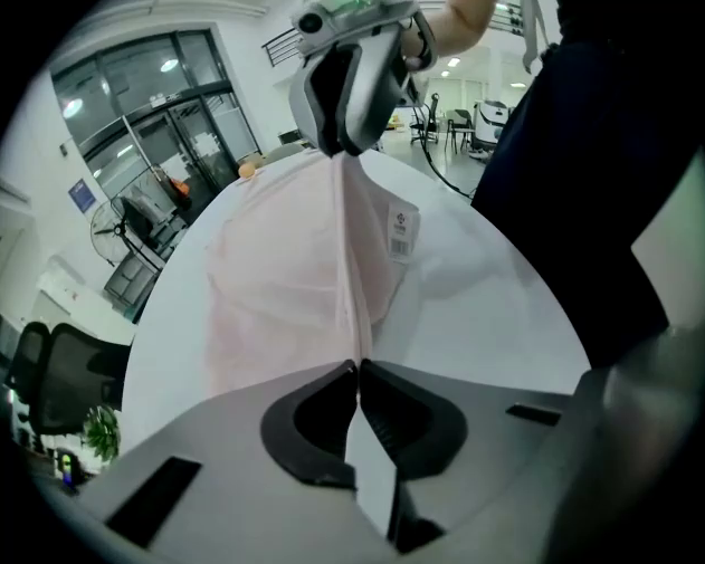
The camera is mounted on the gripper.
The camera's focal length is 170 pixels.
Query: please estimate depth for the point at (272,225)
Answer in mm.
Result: 263
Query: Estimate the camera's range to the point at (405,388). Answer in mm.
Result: 68
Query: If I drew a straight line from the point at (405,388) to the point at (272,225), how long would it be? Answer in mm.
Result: 292
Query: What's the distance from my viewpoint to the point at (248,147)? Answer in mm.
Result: 2911
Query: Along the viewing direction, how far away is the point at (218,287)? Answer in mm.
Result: 203
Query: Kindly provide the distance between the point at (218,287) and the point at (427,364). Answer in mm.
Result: 268
